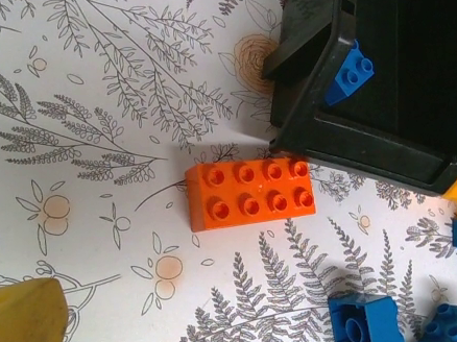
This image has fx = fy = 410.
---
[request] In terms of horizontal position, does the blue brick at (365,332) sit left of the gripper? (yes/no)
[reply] No
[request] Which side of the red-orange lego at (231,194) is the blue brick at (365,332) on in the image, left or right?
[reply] right
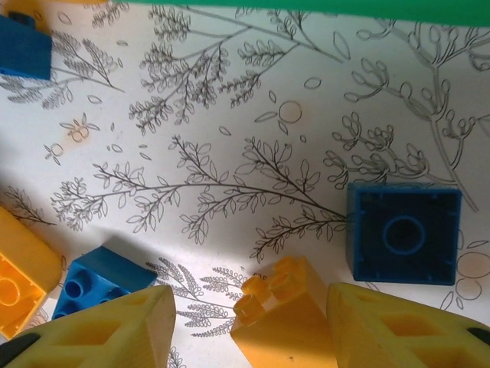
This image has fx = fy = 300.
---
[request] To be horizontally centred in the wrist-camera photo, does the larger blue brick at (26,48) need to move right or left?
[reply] right
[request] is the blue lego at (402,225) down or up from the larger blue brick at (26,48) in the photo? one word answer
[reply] down
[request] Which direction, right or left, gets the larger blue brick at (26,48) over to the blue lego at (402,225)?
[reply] right
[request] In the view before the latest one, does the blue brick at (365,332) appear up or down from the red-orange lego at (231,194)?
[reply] down
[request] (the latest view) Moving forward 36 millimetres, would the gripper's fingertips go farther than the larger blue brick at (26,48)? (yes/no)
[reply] No
